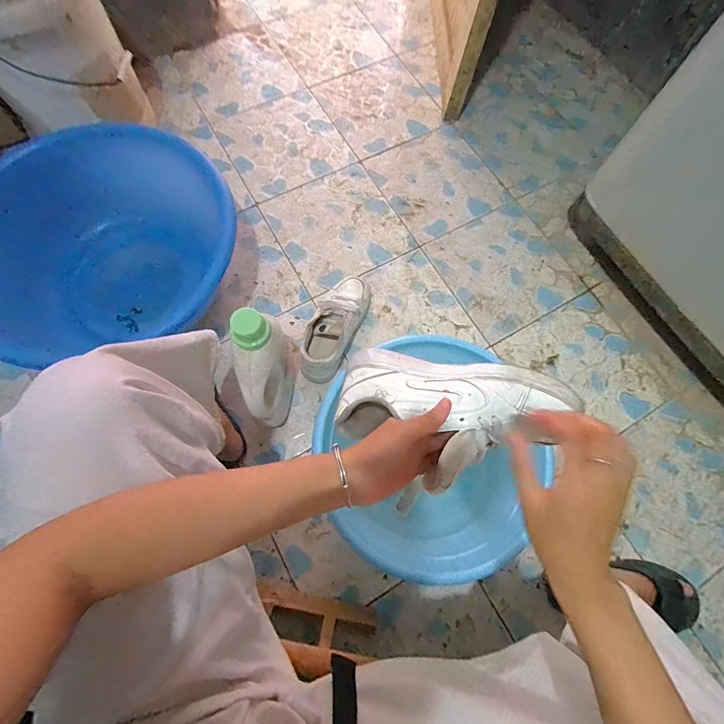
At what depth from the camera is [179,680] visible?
1.094 ft

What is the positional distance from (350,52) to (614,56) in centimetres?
79.6

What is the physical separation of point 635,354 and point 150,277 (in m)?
1.26

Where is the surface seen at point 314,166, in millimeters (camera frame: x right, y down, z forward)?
(-126, -517, 980)

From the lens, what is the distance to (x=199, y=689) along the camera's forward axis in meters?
0.34

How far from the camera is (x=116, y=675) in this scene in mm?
315

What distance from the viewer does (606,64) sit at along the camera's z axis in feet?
3.71

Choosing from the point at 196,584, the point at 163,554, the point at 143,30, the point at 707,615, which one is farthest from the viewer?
the point at 143,30

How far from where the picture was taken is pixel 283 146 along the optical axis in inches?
39.54

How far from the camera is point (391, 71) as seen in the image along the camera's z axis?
109.9 centimetres

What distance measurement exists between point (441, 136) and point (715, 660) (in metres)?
1.30

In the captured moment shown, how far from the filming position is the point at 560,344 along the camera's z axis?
85.9cm

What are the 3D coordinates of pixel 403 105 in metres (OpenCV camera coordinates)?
(0.120, -0.737, 1.064)

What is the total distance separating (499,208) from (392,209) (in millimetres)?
279

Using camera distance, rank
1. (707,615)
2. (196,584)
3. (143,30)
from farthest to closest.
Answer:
(143,30), (707,615), (196,584)

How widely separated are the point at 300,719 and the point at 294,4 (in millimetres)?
1697

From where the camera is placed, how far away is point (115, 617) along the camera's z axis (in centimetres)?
31.9

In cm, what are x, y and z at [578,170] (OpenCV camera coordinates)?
(59.8, -52.8, 102.3)

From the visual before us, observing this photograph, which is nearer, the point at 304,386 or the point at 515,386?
the point at 515,386

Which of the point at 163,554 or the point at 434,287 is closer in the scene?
the point at 163,554

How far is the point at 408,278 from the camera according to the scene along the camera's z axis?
0.89 meters

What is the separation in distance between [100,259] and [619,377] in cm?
131.0

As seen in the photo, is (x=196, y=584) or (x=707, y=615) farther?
(x=707, y=615)
